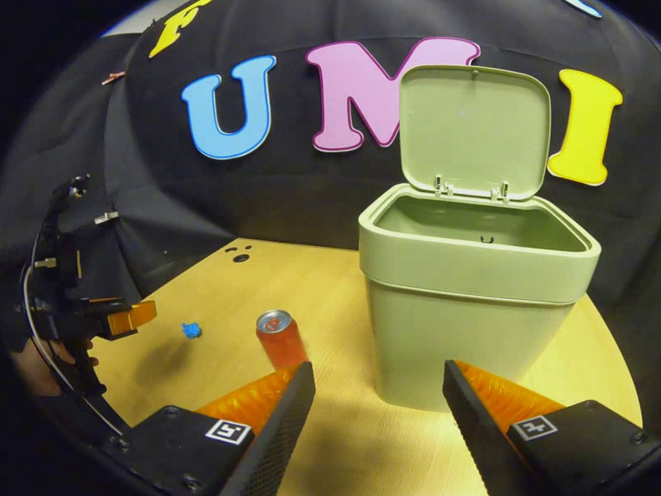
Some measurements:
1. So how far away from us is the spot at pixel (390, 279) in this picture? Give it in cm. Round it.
approx. 18 cm
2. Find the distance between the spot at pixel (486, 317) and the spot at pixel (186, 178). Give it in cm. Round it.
approx. 91 cm
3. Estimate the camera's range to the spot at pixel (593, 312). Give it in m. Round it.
approx. 0.33 m
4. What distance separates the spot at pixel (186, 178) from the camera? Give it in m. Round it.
approx. 0.76 m
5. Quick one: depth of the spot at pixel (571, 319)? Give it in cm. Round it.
approx. 34 cm
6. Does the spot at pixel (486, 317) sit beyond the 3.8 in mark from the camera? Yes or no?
yes
